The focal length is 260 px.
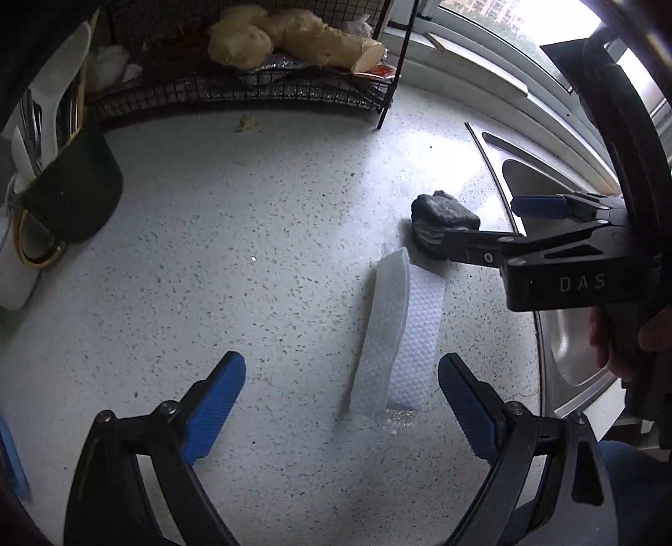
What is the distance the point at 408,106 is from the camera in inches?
10.11

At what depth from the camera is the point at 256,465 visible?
0.388ft

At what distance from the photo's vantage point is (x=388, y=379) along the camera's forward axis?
0.131 meters

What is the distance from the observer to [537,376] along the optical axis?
0.176m

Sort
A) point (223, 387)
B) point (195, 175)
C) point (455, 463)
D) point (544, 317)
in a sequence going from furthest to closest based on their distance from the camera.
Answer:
point (544, 317)
point (195, 175)
point (455, 463)
point (223, 387)

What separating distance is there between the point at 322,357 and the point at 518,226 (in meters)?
0.240

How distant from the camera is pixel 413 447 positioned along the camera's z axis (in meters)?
0.139

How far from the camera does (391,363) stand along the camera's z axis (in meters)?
0.133

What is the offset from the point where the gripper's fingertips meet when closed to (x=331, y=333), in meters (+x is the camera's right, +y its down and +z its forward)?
(-0.004, -0.004, 0.024)

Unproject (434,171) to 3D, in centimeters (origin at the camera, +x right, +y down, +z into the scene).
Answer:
(9.3, -10.8, 22.2)

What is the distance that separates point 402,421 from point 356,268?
10.6 cm

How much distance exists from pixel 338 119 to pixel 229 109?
0.111m

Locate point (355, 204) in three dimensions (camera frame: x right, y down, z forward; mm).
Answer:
(12, -59, 188)

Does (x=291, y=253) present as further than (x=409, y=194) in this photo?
No

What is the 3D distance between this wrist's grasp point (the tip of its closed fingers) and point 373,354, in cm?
2.3

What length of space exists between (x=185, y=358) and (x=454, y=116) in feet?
1.331

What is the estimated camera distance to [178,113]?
0.186 meters

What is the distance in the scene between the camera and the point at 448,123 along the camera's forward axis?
0.871ft

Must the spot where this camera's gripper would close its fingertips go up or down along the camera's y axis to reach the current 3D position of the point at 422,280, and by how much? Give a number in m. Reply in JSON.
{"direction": "up", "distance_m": 0.036}

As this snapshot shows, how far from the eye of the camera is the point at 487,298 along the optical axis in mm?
187

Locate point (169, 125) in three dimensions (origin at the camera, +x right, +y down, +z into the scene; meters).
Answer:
(-0.171, -0.158, 0.180)

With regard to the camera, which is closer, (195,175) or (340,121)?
(195,175)

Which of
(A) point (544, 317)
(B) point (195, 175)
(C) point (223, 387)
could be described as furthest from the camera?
(A) point (544, 317)

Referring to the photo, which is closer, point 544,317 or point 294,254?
point 294,254

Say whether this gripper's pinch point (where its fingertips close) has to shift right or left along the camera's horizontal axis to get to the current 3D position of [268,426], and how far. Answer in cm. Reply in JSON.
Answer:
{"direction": "left", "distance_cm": 4.1}

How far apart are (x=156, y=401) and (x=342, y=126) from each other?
272mm

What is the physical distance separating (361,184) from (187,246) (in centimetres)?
14.0
